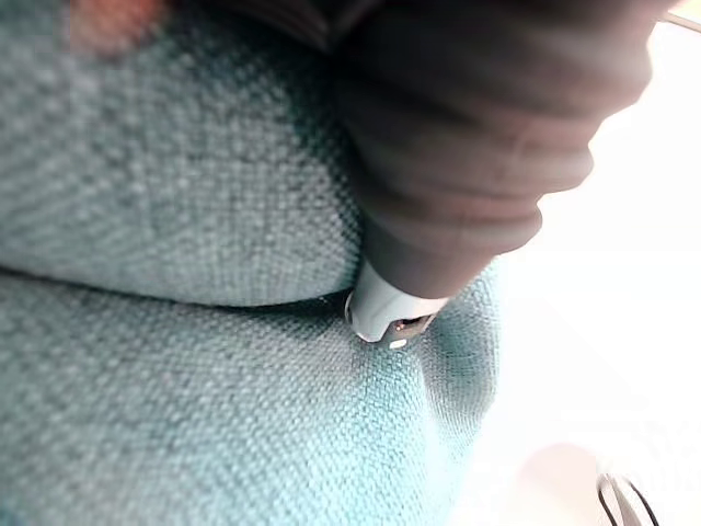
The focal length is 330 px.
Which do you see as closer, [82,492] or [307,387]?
[82,492]

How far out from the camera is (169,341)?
0.227 feet

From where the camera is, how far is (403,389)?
9.9cm

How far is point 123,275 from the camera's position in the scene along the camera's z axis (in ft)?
0.203

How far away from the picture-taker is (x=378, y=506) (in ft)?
0.287

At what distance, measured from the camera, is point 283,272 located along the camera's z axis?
7.1 cm

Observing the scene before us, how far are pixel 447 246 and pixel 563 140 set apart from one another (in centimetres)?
2.5

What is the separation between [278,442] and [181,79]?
7.3cm

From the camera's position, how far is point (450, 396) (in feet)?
0.364

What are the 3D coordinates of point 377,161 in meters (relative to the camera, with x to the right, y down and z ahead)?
(0.003, -0.020, 0.061)

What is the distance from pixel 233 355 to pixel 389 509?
0.195 feet

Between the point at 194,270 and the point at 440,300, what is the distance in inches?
2.09

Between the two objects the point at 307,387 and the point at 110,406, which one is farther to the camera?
the point at 307,387

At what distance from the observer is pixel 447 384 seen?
0.359 feet

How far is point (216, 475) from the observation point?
6.7 cm

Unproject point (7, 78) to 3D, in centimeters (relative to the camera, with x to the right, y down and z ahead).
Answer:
(-4.8, -2.6, 4.4)

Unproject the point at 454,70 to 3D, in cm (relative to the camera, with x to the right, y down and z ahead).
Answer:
(1.4, -3.0, 4.9)

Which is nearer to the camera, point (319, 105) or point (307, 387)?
point (319, 105)

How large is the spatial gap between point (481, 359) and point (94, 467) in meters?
0.096

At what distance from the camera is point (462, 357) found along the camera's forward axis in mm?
106
